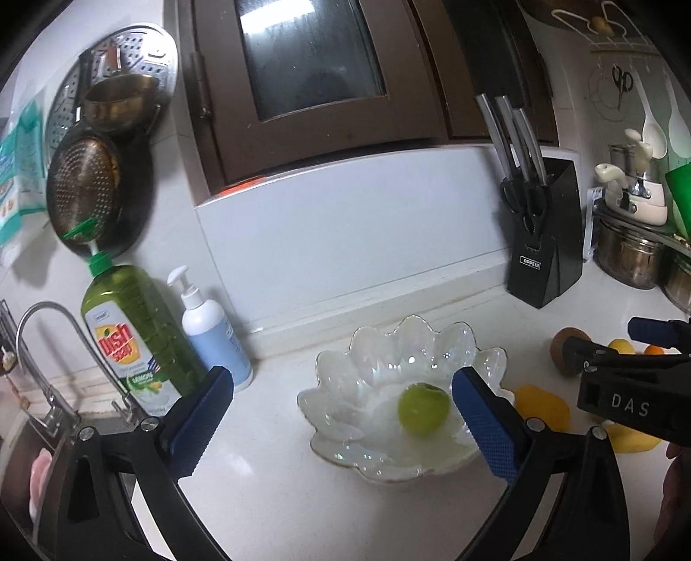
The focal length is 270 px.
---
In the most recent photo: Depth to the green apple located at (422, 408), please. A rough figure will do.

From where the picture was taken, the green apple located at (422, 408) is about 205 millimeters away.

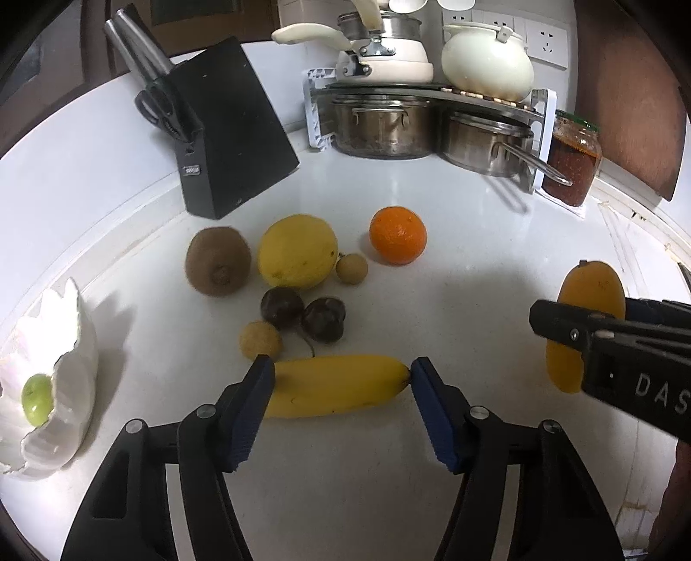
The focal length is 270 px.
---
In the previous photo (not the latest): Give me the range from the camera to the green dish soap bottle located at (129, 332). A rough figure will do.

Seen from the camera, the green dish soap bottle located at (129, 332) lies at a depth of 234 millimeters.

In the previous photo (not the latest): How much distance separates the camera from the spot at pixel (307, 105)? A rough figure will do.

The estimated depth of the spot at pixel (307, 105) from the camera is 313 millimeters.

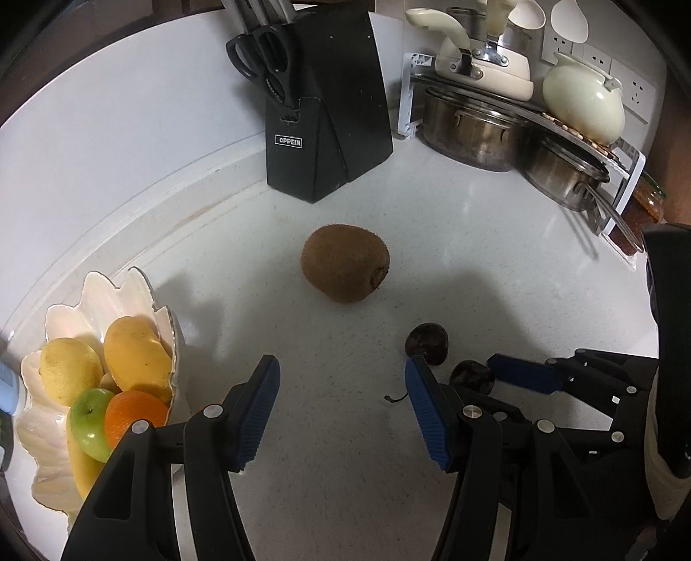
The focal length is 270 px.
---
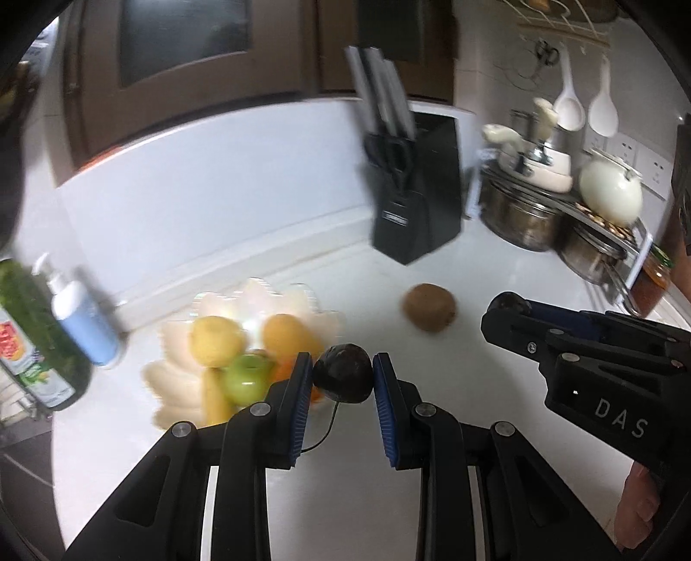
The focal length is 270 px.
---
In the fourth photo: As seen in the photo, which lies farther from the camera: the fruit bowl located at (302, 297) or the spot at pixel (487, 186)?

For the fruit bowl located at (302, 297) versus the spot at pixel (487, 186), the deeper object is the spot at pixel (487, 186).

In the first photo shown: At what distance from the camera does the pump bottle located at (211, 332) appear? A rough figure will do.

The distance between the lens and the pump bottle located at (211, 332) is 292 millimeters.

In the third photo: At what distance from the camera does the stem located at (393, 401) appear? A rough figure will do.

From where the picture was taken, the stem located at (393, 401) is about 156 millimeters away.

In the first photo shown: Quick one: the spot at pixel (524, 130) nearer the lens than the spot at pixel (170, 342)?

yes

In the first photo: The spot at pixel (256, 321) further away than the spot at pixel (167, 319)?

yes

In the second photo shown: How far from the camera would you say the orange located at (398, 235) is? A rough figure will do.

Relative to the camera, the orange located at (398, 235) sits at a depth of 189 millimeters.

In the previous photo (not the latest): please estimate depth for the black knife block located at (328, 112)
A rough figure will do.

The black knife block located at (328, 112) sits 211 millimeters from the camera.

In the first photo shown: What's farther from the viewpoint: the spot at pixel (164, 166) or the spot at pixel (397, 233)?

Ranking the spot at pixel (164, 166) and the spot at pixel (397, 233) by depth, the farther comes out as the spot at pixel (397, 233).

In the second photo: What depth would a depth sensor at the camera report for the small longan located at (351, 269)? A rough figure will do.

The depth of the small longan located at (351, 269) is 190 millimeters.

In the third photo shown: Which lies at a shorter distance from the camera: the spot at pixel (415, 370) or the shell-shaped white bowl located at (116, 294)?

Between the spot at pixel (415, 370) and the shell-shaped white bowl located at (116, 294), the one closer to the camera is the spot at pixel (415, 370).

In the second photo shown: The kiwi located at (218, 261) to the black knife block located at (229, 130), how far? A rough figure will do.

Taking depth into account, the kiwi located at (218, 261) and the black knife block located at (229, 130) are 190 millimeters apart.

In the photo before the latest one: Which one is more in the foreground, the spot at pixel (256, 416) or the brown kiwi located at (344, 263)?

The nearer to the camera, of the spot at pixel (256, 416) and the brown kiwi located at (344, 263), is the spot at pixel (256, 416).

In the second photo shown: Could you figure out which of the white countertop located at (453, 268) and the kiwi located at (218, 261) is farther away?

Between the white countertop located at (453, 268) and the kiwi located at (218, 261), the more distant from the lens is the white countertop.

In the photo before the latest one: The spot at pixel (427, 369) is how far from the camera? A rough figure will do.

The depth at the spot at pixel (427, 369) is 103 millimeters.

